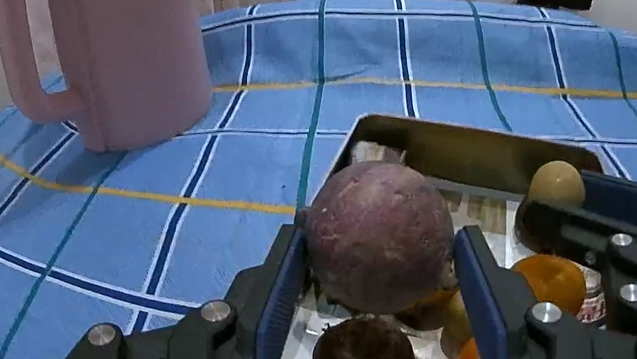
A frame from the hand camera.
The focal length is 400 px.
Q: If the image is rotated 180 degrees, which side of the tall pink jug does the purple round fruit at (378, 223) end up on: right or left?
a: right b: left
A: b
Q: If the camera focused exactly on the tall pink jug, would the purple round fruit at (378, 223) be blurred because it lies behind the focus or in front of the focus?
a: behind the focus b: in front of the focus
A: b
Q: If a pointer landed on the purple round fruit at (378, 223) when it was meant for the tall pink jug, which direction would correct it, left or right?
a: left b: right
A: a
